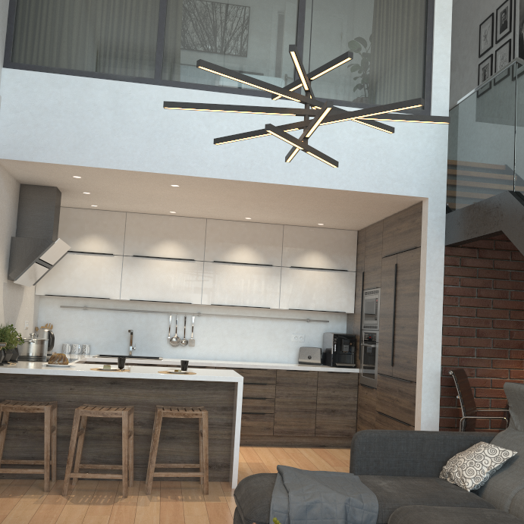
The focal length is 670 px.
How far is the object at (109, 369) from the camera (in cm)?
526.1
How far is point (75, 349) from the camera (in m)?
7.21
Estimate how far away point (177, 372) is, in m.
5.32
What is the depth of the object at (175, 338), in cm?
751.3
